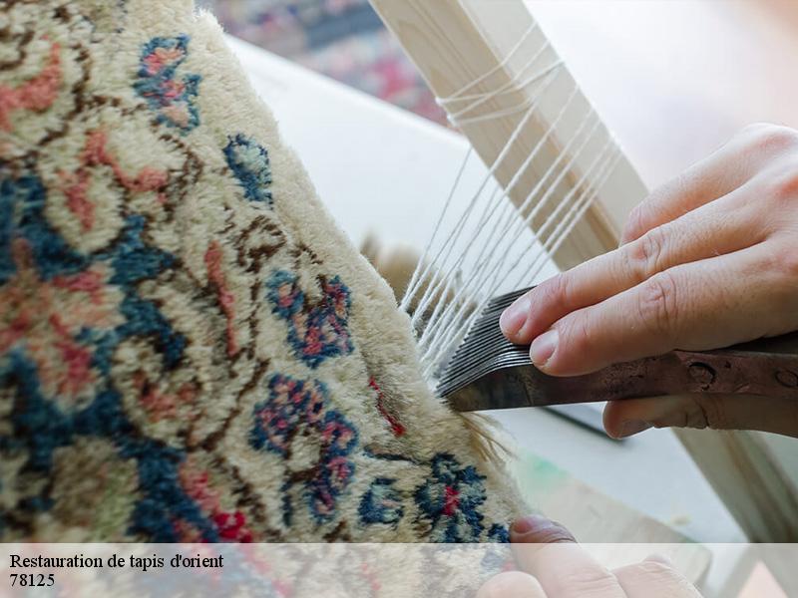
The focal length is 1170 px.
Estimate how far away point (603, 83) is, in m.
0.397
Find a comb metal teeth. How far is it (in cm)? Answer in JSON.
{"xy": [483, 348], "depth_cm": 30.6}
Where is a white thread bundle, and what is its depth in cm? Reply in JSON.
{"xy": [499, 220], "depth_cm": 36.0}
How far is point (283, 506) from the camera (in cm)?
25.2
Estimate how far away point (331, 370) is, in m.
0.273
